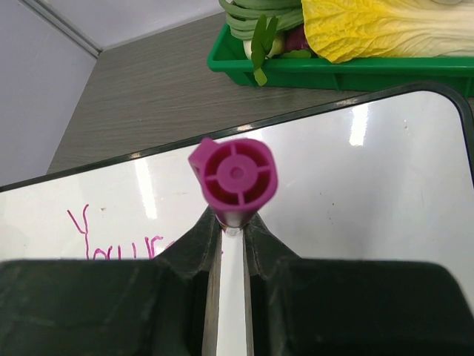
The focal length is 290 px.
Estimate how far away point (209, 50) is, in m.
0.52
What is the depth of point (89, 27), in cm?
73.8
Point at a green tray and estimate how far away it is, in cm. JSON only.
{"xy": [367, 74], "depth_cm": 29.0}
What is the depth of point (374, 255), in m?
0.17
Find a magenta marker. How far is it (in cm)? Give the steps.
Pixel: (235, 170)
Opposite edges: (204, 195), (271, 153)
Span in pixels = √((271 - 204)² + (195 - 153)²) = 79 px
Actual span ≈ 1.7 cm
Distance = focal length · actual span / span in pixels = 290 · 1.7 / 79 = 6.2 cm
